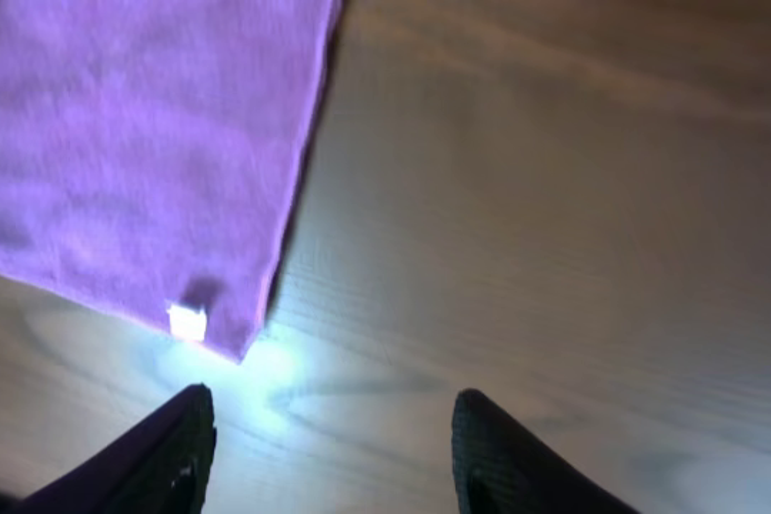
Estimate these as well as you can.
What planar nudge makes the fingers point straight at the purple cloth near <96, 120>?
1. 14.0 centimeters to the right, then 3.0 centimeters up
2. 14.0 centimeters to the left, then 3.0 centimeters down
3. 14.0 centimeters to the right, then 3.0 centimeters down
4. 14.0 centimeters to the left, then 3.0 centimeters up
Answer: 4
How far should I advance the hand so its fingertips are level with the purple cloth near <96, 120>?
1. 10.9 centimeters
2. 39.1 centimeters
3. 20.7 centimeters
4. 74.1 centimeters
Answer: 3
